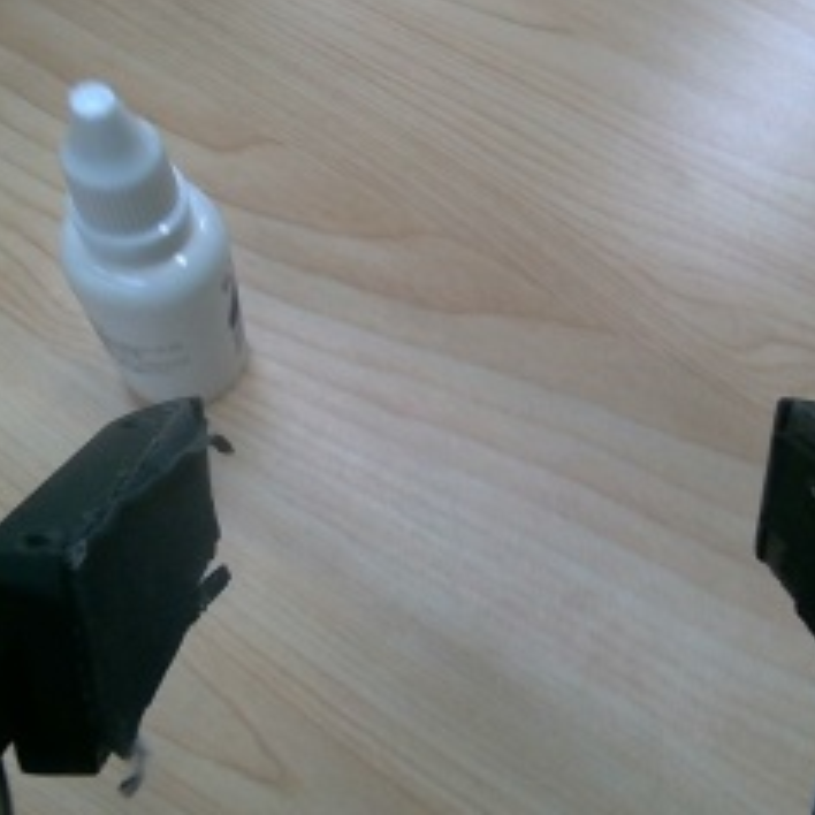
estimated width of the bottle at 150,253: 3 centimeters
